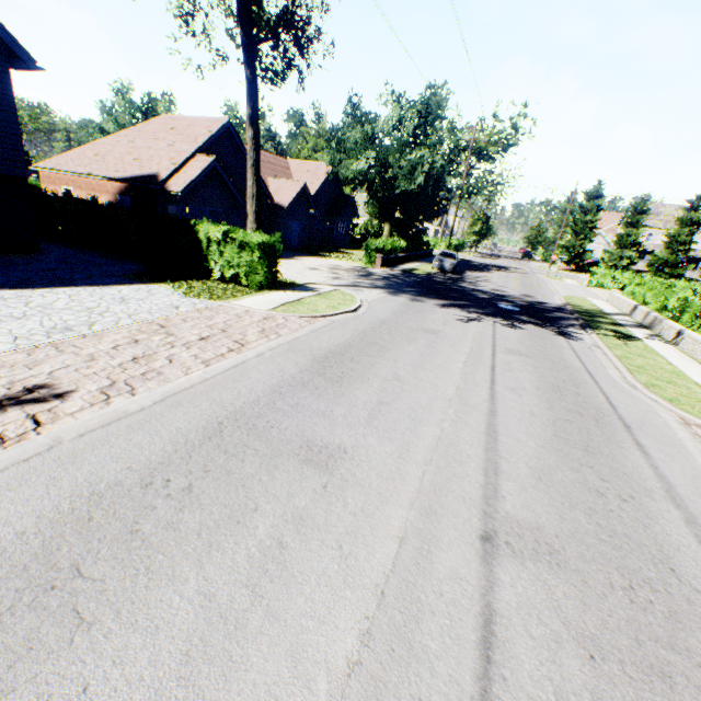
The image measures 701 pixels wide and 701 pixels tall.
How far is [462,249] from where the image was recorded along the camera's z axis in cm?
6606

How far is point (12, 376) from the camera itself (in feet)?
19.3

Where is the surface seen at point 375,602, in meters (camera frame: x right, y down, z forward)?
(0.23, 2.36, 3.28)

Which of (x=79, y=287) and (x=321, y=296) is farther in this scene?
(x=321, y=296)

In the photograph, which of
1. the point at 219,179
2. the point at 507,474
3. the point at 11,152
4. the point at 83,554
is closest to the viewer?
the point at 83,554

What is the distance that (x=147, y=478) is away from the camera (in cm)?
428

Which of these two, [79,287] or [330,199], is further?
[330,199]

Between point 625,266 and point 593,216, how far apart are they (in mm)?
8536

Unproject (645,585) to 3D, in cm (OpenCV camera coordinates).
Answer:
(324, 258, 385)

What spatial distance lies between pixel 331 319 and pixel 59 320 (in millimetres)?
7212

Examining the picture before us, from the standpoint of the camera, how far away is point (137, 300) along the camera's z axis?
10.8 meters

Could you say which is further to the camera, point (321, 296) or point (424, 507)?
point (321, 296)

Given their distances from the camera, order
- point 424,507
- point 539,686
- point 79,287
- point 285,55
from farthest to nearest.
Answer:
point 285,55 > point 79,287 > point 424,507 > point 539,686

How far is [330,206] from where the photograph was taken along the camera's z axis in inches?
1455

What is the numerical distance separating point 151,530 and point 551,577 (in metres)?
4.27

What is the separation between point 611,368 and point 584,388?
119 inches

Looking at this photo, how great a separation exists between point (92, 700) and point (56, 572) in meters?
1.21

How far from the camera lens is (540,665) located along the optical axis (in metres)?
2.98

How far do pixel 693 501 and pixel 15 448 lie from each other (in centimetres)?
955

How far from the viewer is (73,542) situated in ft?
11.2

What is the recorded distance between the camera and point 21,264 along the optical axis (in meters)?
12.9

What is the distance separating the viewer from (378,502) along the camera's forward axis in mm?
4457

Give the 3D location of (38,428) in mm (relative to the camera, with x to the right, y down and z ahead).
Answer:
(-4275, 1074, 4809)
